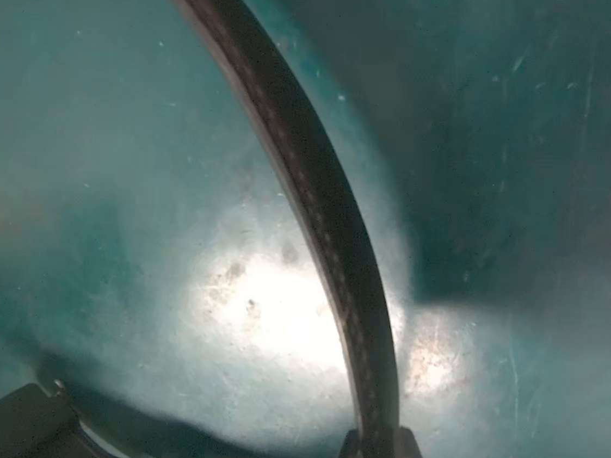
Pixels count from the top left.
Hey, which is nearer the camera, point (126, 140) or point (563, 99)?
Point (563, 99)
